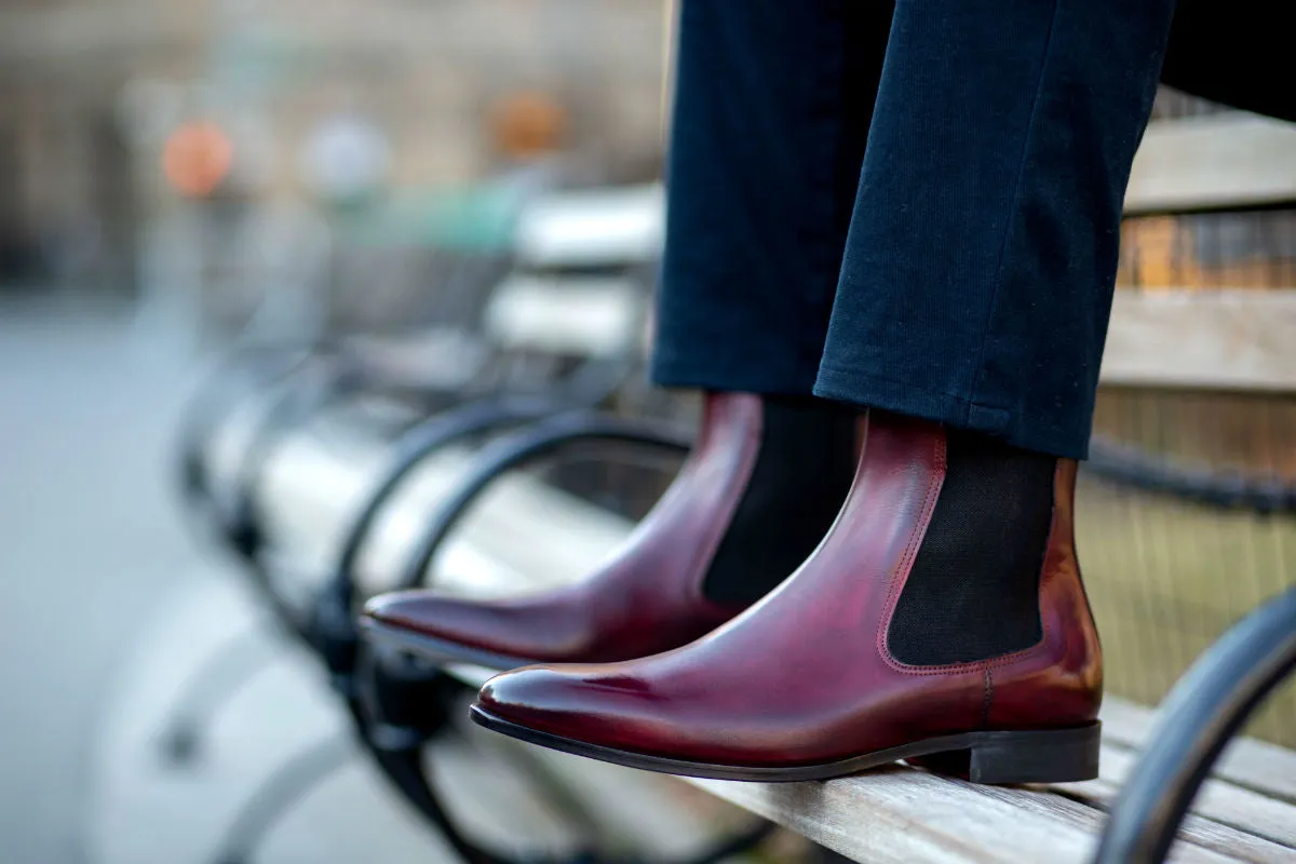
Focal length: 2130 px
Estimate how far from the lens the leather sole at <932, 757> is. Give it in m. That's 1.033 m.
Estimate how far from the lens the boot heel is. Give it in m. That's 1.021 m.
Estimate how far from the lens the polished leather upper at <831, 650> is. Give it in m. That's 1.001 m.
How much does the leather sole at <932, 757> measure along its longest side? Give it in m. 0.296 m end to end.
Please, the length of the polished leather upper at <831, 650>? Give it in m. Somewhere around 0.285 m.
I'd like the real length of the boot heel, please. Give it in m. Best guess, 0.091 m.
